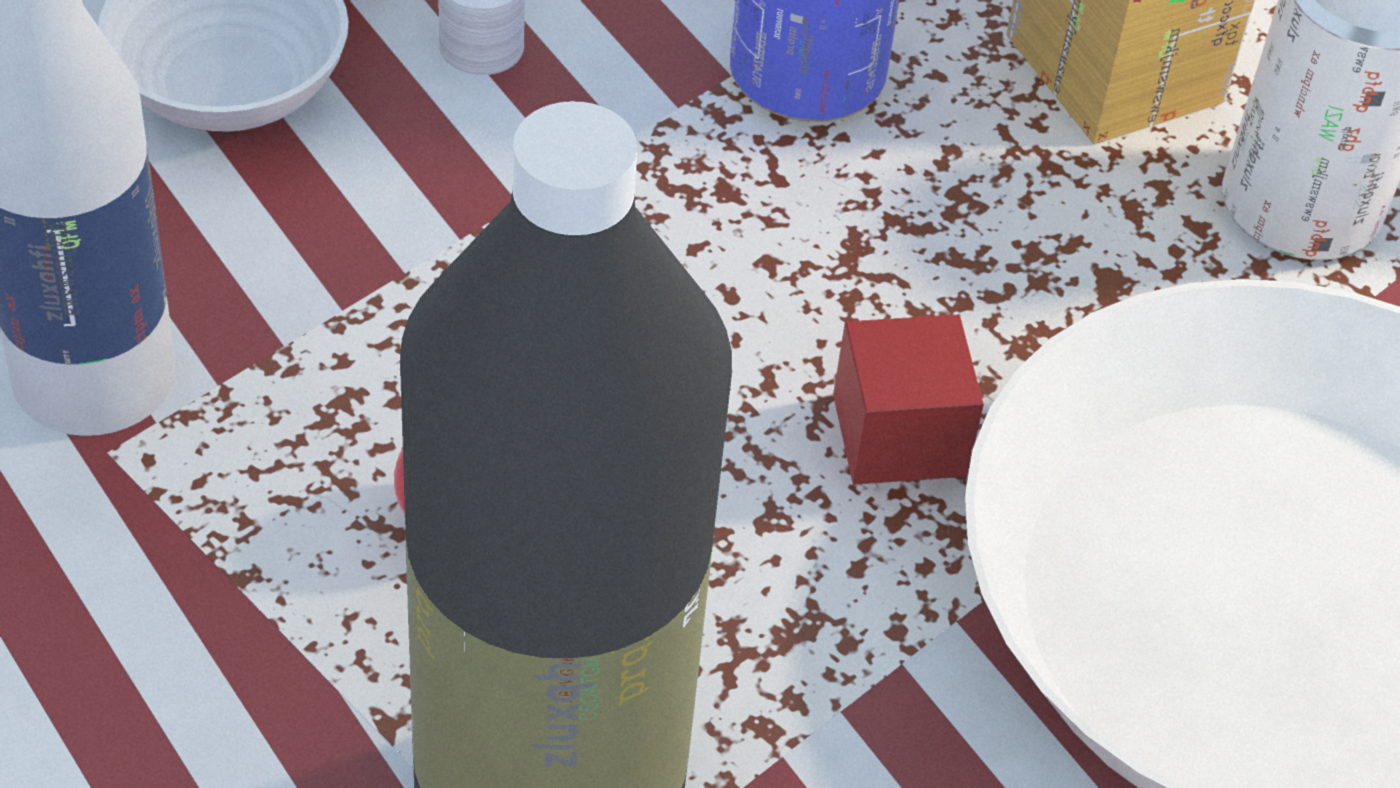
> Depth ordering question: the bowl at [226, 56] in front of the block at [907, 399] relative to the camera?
No
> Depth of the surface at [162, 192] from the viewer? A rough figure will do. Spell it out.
One hundred six centimetres
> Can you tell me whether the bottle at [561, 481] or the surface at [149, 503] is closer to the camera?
The bottle at [561, 481]
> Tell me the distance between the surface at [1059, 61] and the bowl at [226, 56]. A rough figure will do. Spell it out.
Thirty-four centimetres
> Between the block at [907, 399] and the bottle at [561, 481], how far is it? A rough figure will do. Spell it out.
Thirty centimetres
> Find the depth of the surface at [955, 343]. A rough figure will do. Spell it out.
Ninety-seven centimetres
